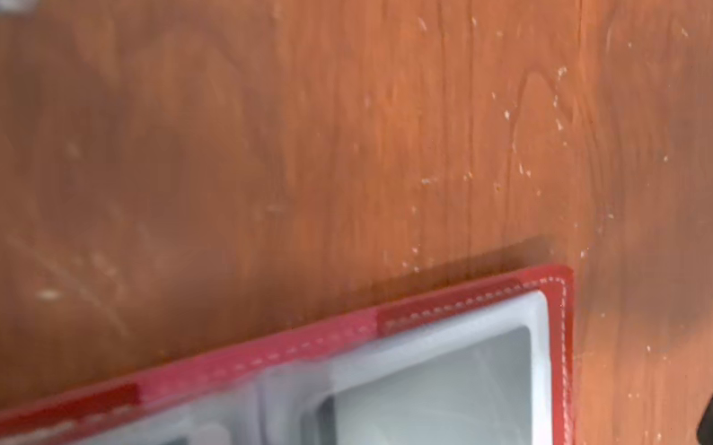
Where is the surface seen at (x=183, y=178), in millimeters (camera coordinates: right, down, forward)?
(-25, -6, 107)

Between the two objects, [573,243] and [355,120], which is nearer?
[355,120]

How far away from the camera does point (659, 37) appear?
0.602 feet

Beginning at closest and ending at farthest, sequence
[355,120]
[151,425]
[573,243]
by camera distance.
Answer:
[151,425], [355,120], [573,243]

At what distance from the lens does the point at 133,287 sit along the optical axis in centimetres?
10.4

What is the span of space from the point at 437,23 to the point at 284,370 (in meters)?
0.073

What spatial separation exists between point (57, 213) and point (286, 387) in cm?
4.0

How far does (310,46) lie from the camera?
11.7 cm

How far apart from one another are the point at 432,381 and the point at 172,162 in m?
0.060

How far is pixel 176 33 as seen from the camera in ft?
0.345

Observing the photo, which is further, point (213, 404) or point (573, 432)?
point (573, 432)

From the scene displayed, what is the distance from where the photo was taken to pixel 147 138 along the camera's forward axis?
104 mm

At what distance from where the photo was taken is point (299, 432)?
110 millimetres

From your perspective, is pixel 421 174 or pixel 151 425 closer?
pixel 151 425

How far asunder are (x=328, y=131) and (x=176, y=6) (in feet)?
0.099

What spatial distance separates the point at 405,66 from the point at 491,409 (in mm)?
73

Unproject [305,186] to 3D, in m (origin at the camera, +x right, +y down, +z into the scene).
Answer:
(-0.008, -0.006, 0.118)

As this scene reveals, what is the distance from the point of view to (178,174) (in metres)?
0.107

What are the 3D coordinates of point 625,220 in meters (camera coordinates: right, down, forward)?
(0.085, 0.000, 0.180)

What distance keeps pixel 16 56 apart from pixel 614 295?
0.509 feet

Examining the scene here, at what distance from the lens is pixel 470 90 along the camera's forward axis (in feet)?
0.456

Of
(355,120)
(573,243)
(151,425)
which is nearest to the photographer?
(151,425)

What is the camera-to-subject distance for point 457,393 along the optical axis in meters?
0.128
